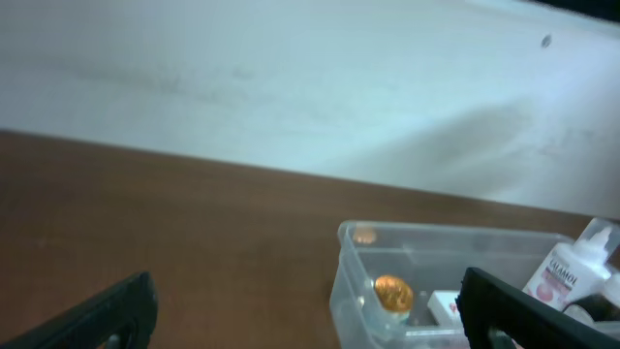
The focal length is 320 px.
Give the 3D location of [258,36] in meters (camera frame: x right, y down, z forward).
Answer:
(-0.090, -0.237, 0.534)

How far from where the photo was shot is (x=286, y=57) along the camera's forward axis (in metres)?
0.55

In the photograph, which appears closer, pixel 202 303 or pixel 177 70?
pixel 202 303

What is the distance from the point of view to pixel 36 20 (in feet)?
1.60

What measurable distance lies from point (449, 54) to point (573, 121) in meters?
0.34

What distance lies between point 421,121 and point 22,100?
0.72 meters

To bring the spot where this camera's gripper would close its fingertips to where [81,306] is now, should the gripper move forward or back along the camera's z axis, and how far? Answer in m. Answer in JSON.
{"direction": "back", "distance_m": 0.025}

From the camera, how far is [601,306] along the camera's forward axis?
1.086ft

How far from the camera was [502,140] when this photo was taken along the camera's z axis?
669 mm

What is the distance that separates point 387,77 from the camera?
58.7 cm

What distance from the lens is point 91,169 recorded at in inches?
19.44

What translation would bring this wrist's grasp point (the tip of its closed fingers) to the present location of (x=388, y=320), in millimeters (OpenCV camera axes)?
(59, 74, 139)

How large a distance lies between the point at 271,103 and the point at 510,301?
21.65 inches

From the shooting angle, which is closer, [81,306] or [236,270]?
[81,306]

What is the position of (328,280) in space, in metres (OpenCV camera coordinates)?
(0.022, 0.129, 0.387)

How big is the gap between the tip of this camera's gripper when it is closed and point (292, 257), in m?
0.33

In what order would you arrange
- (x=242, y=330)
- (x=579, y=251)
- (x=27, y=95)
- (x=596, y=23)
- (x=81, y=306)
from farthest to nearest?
1. (x=596, y=23)
2. (x=27, y=95)
3. (x=579, y=251)
4. (x=242, y=330)
5. (x=81, y=306)

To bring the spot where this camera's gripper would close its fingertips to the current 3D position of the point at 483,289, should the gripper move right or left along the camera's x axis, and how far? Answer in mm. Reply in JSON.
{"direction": "right", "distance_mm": 47}

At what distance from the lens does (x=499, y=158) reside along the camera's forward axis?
0.69 metres

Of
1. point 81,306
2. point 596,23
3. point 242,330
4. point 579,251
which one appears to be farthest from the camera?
point 596,23

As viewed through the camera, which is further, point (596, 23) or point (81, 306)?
point (596, 23)

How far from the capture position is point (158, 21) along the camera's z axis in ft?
1.66

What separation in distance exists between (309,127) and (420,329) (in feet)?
1.44

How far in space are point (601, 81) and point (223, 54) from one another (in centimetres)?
74.8

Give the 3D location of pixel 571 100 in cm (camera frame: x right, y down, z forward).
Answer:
(54.0, -15.6, 64.5)

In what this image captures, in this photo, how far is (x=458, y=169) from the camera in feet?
2.26

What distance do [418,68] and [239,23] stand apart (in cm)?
32.9
